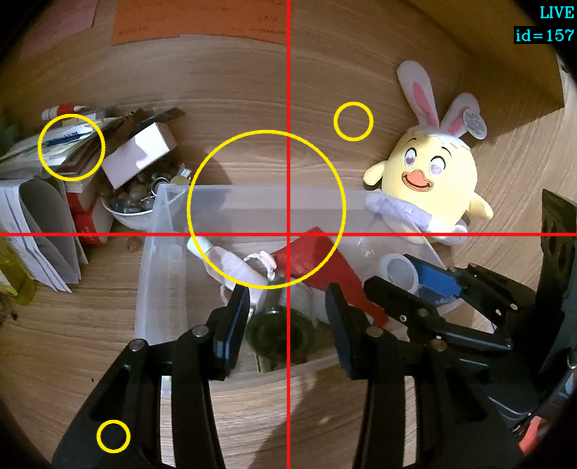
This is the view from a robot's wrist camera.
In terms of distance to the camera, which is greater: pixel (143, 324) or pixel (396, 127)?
pixel (396, 127)
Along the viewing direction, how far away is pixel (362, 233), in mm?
301
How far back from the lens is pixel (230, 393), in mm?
135
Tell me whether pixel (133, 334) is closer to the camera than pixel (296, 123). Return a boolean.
True
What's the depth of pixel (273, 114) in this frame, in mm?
254
